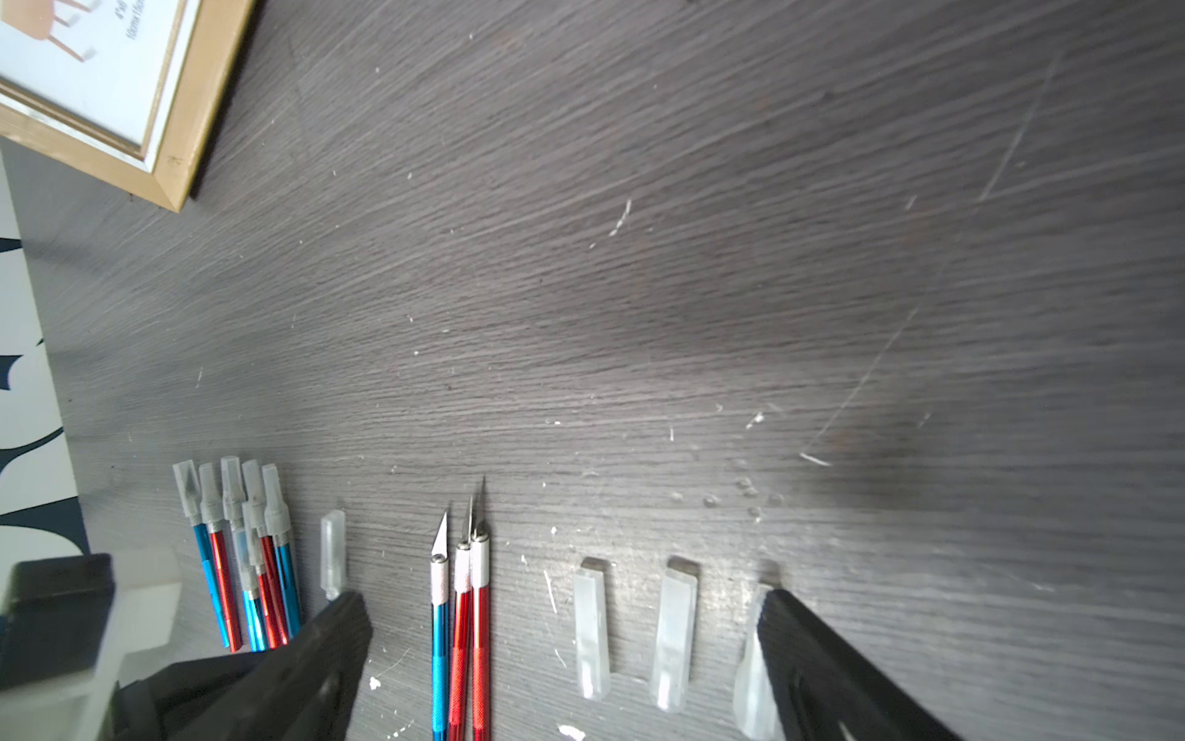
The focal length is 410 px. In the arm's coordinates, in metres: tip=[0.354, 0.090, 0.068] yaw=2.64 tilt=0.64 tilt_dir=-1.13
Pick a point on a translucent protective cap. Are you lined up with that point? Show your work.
Translucent protective cap: pixel (590, 580)
Spot straight below the gripper: (661, 515)
Offset right in the image ≈ -0.026 m
Offset up in the image ≈ -0.029 m
Image right, in the arm's axes = (cos(yaw), sin(yaw)) = (cos(2.64), sin(2.64)) = (-0.877, 0.481)
Image up, in the arm's axes = (-sin(yaw), cos(yaw)) = (-0.481, -0.877)
Move = offset right · image right + offset up · image up = -0.026 · (-0.877, 0.481) + (-0.029) · (-0.481, -0.877) = (0.037, 0.013) m
Target = tip + move = (0.354, 0.090) + (0.037, 0.013) = (0.391, 0.103) m
Distance to move = √(0.037² + 0.013²) = 0.039 m
Lined up (within 0.02 m)? 0.039 ≥ 0.02, so no
